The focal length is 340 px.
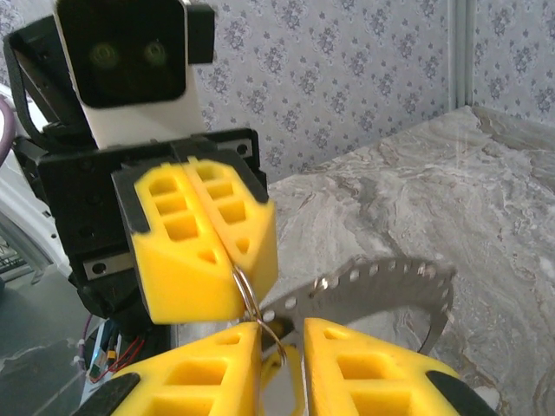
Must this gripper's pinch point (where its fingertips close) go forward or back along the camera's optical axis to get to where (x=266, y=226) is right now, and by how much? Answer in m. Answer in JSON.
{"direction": "forward", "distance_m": 0.022}

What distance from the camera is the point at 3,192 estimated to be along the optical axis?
368 mm

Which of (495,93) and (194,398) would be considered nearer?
(194,398)

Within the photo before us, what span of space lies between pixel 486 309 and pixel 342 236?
0.721 feet

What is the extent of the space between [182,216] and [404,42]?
0.77 m

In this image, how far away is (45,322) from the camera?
563 mm

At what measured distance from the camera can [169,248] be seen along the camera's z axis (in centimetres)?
10.3

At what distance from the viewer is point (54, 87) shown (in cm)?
18.5

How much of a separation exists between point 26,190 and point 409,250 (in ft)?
1.56

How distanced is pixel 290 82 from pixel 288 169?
0.631 ft

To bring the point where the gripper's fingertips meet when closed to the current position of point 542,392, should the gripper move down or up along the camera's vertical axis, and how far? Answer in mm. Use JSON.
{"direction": "down", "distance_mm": 124}

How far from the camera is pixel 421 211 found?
0.53m

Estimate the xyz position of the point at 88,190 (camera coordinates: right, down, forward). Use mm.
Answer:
(-80, -8, 142)

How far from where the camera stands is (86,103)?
133 millimetres

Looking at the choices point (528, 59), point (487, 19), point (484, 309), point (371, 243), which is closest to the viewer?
point (484, 309)

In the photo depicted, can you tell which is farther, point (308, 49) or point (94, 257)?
point (308, 49)

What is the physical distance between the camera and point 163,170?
13.1 cm

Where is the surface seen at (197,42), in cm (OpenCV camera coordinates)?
(-3.4, -6.9, 13.9)

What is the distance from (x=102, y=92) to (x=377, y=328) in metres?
0.36

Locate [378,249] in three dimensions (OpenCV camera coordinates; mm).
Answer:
(144, 59, 487)

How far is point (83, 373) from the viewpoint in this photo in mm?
456

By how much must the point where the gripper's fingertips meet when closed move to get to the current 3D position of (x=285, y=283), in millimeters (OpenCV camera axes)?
(9, 72, 389)

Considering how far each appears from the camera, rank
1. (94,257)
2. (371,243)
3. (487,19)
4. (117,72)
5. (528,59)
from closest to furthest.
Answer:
1. (117,72)
2. (94,257)
3. (371,243)
4. (528,59)
5. (487,19)

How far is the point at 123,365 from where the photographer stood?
429mm

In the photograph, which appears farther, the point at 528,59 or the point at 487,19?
the point at 487,19

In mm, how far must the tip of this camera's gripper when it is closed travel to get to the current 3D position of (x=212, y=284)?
25

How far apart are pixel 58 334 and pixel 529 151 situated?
82.9 centimetres
